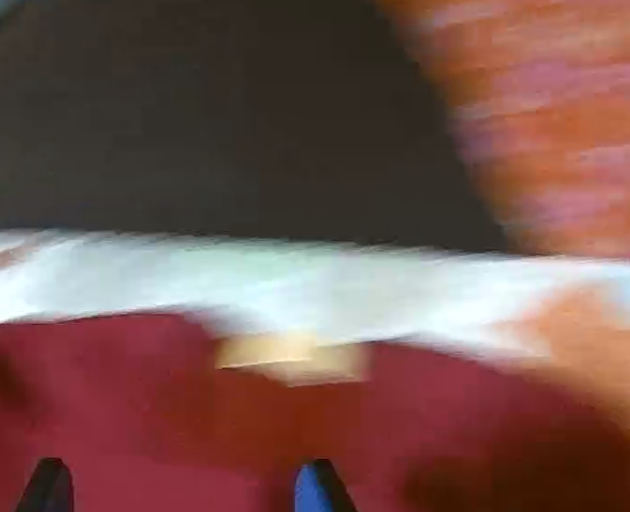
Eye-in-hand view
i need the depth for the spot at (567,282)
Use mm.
286 millimetres

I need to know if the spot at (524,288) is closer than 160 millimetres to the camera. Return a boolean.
false

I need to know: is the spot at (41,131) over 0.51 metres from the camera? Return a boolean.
false

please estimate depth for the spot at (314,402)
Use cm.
23.2 centimetres

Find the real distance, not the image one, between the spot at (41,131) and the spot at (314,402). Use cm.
26.3 centimetres

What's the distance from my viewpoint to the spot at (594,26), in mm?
237 millimetres

